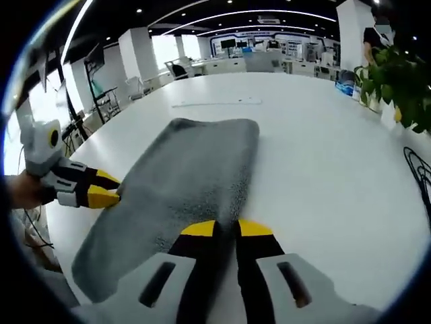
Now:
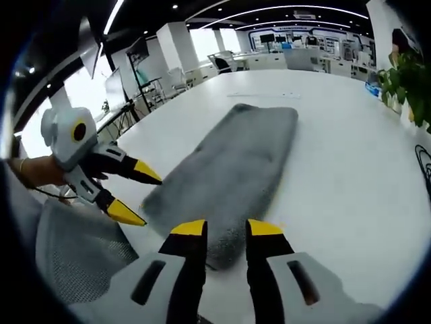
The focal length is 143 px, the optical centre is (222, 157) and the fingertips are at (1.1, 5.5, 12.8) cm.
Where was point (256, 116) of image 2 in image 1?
[199, 133]
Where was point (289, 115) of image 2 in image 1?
[246, 131]
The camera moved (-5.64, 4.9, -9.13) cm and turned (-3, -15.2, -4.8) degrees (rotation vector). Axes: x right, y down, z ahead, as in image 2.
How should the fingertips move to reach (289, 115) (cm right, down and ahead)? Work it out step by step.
Same point in image 1: (246, 131)
Lens distortion: too large to triangulate
Depth by eye ≈ 28.7 cm
Right of the camera ≈ 15.1 cm
Down from the camera ≈ -9.4 cm
From the fingertips = (right, down, depth) - fingertips = (15.1, -9.4, 28.7) - (1.1, 5.5, 12.8) = (14.0, -14.9, 15.9) cm
If I closed now, would that point be between the fingertips? no
